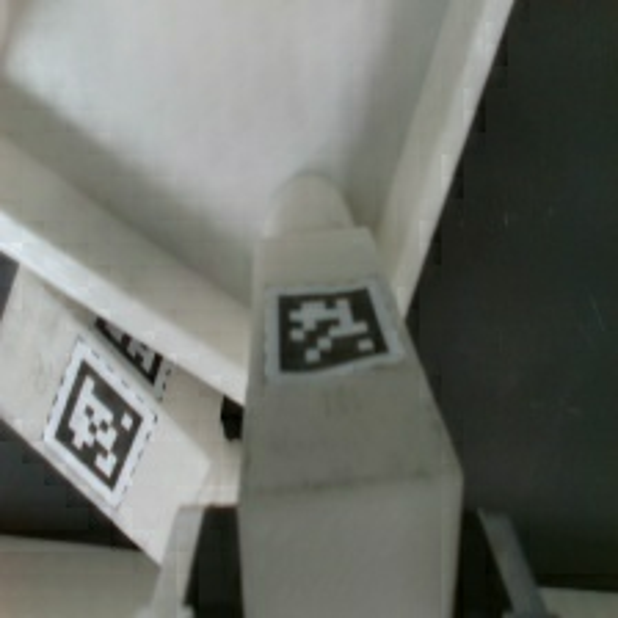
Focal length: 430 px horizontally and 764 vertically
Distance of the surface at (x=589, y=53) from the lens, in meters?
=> 0.141
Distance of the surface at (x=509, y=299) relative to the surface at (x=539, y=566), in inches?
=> 3.1
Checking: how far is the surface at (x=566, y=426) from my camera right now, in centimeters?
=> 17.6
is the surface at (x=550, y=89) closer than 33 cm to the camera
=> yes
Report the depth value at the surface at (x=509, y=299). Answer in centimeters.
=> 16.1
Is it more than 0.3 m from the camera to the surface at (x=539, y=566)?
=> no
